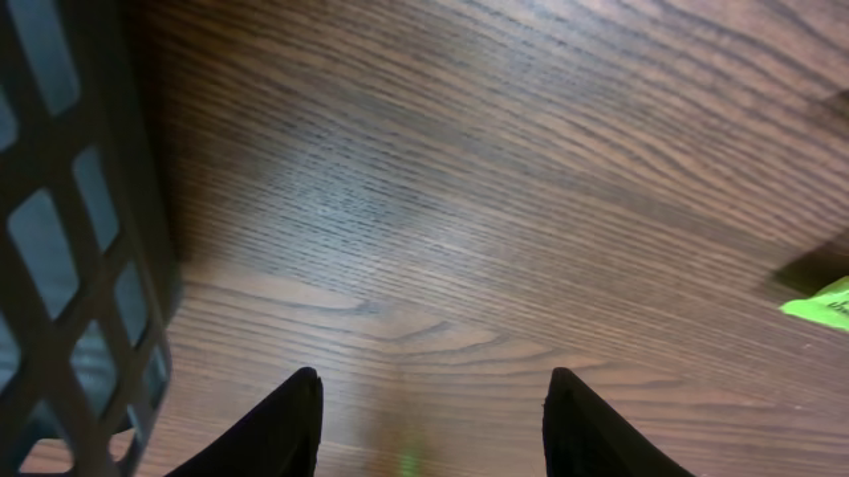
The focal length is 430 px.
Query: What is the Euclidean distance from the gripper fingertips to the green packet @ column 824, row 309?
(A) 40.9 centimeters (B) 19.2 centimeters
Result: B
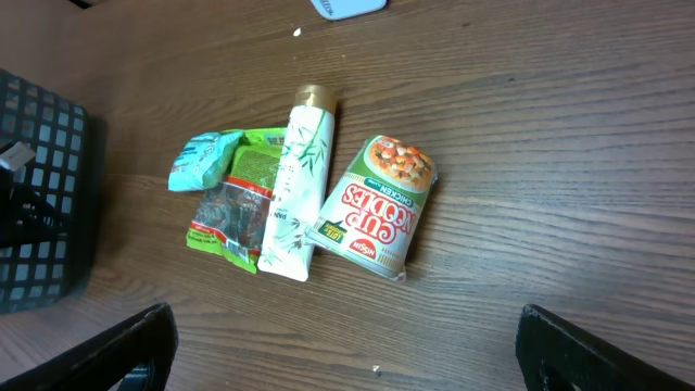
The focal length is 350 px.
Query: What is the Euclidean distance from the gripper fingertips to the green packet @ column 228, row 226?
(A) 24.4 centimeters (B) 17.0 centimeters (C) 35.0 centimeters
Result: C
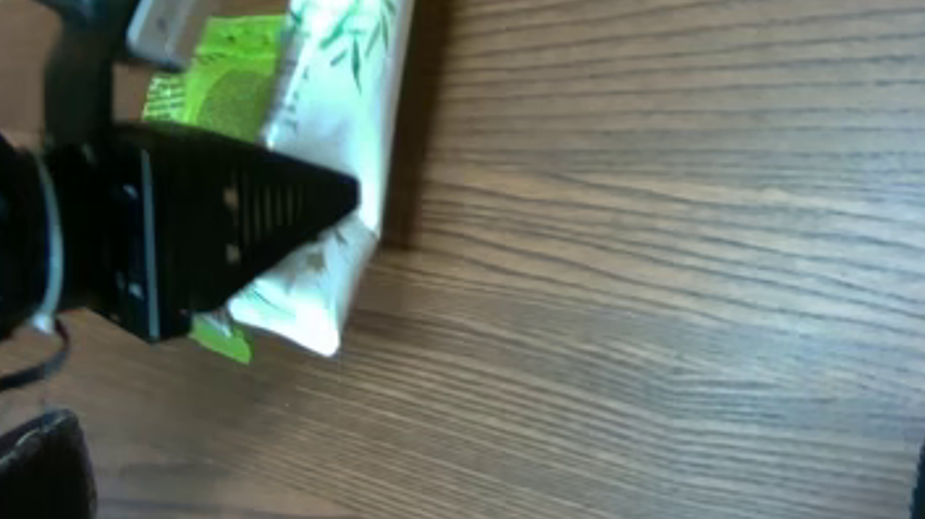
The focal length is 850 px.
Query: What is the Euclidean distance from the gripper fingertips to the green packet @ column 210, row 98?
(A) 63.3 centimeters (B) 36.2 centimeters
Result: B
